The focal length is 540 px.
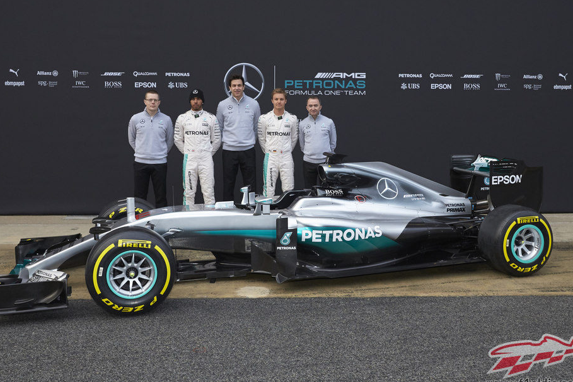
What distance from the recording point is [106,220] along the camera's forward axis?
528 centimetres

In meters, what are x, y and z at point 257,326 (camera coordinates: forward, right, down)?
(3.67, -0.20, 0.93)

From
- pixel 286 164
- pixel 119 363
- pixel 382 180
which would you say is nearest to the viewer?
pixel 119 363

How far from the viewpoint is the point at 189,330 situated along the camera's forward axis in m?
3.61

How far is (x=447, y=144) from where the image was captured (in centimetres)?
831

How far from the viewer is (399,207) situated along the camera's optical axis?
4996mm

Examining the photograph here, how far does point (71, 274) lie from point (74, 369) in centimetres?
218

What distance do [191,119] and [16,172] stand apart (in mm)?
3155

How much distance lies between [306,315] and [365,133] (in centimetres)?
482

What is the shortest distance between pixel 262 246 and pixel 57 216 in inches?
193

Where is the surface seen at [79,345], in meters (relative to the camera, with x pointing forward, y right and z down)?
(3.36, -1.30, 0.97)

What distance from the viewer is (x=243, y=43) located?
8008 millimetres

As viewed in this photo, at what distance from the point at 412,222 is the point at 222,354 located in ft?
7.57

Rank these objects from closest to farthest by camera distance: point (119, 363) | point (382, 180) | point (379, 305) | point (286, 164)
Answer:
1. point (119, 363)
2. point (379, 305)
3. point (382, 180)
4. point (286, 164)

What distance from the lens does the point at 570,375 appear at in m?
2.93

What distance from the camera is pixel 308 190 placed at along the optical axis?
5343 mm

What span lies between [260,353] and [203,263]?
174 centimetres

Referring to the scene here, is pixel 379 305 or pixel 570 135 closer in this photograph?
pixel 379 305

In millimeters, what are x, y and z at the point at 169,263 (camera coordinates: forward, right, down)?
(3946, -860, 532)

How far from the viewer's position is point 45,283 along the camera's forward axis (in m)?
3.69

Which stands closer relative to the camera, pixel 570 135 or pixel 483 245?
pixel 483 245

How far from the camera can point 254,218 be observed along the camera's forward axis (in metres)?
4.58

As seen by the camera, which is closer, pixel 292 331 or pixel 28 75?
pixel 292 331
